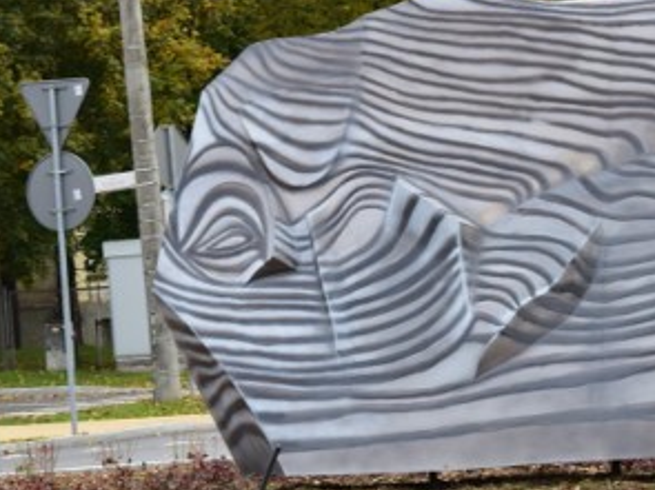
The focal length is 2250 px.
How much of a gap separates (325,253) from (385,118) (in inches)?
37.6

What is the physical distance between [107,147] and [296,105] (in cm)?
2827

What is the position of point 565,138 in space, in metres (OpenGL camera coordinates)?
(1.44, 0.65, -13.63)

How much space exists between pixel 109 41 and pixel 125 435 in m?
18.4

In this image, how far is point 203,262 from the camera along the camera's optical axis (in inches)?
558

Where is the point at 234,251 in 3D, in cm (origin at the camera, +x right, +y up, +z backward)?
(-58, -4, -1413)

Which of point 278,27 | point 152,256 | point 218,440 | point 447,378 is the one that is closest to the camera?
point 447,378

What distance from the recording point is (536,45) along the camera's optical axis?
45.7ft

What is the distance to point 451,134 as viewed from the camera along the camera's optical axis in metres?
13.9

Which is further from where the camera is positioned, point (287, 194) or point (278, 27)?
point (278, 27)

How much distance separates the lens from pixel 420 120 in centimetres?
1403

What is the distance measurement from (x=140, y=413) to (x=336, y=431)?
13.7 metres

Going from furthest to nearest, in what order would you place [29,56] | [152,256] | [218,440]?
1. [29,56]
2. [152,256]
3. [218,440]

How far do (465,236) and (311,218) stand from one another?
111 centimetres

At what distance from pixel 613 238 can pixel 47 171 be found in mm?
10833

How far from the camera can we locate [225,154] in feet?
47.5

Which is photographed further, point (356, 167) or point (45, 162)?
point (45, 162)

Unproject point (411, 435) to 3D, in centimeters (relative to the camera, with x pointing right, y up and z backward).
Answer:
(49, -111, -1310)

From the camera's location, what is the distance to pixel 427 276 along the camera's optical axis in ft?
44.2

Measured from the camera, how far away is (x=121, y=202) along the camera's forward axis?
5189cm

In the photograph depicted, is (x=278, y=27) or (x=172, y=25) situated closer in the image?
(x=172, y=25)

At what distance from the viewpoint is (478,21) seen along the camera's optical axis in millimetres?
14099

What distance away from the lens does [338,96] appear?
14357 mm
